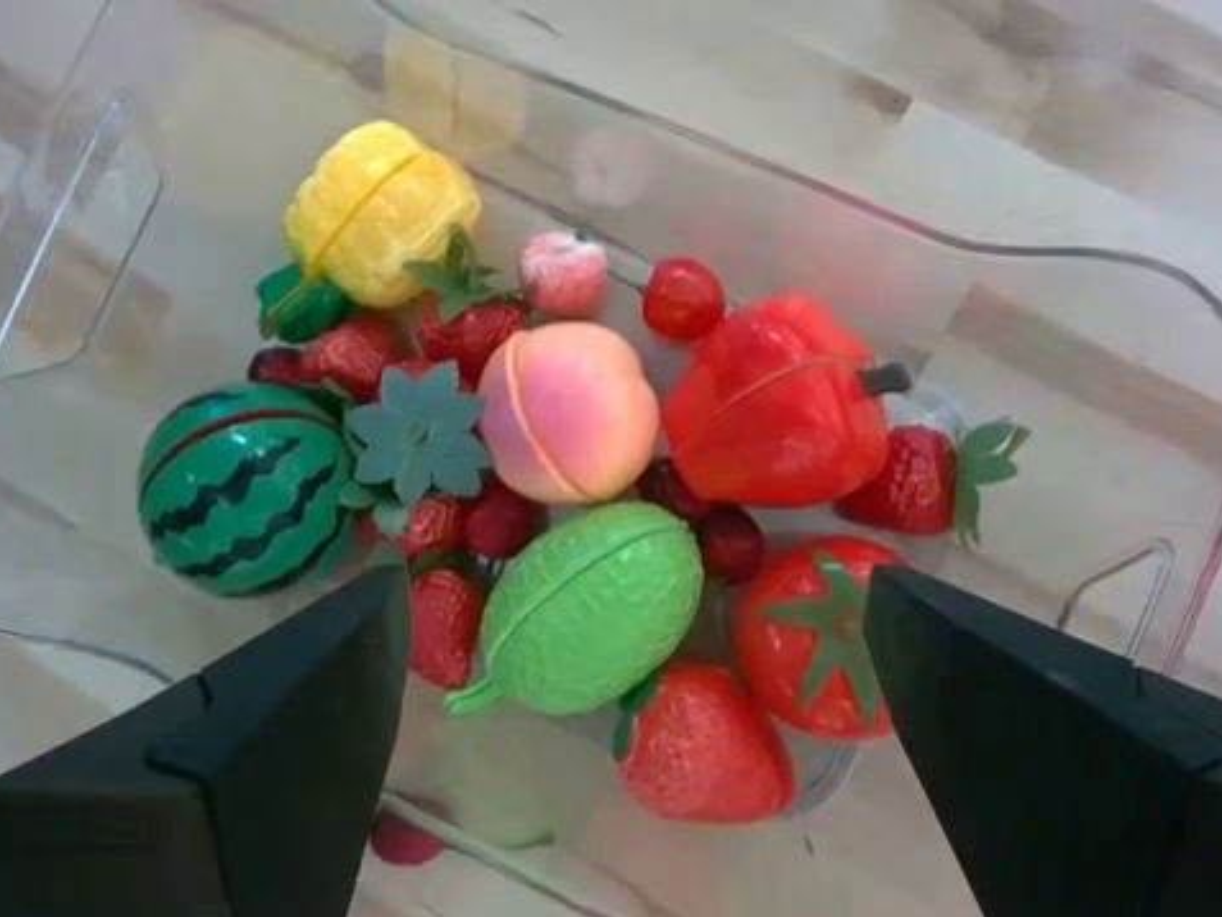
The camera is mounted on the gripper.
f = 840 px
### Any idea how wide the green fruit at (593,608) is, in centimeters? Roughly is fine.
5 centimeters

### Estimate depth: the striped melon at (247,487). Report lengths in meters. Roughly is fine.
0.22 meters

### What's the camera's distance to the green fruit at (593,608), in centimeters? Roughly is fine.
22 centimeters

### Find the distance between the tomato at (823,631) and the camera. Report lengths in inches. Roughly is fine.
8 inches

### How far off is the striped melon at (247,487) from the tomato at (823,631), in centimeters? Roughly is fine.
15 centimeters

